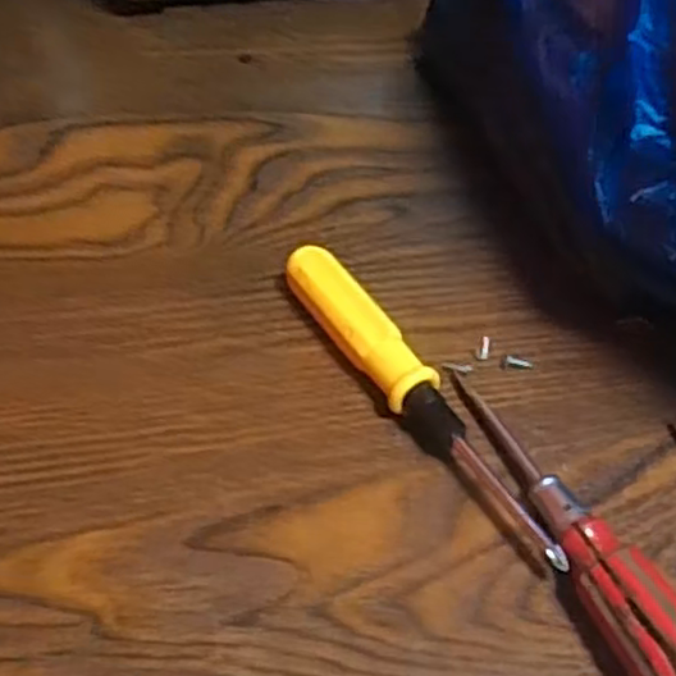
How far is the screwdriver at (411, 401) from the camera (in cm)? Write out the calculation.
Edge pixels: (293, 252), (566, 569)
Physical size parallel to the image plane ~ 14.8 cm
Apparent size = sqrt((566 - 293)**2 + (569 - 252)**2) = 418 px
Focal length ~ 890 px
Distance from the camera = focal length * physical size / apparent size = 890 * 14.8 / 418 = 31.5 cm
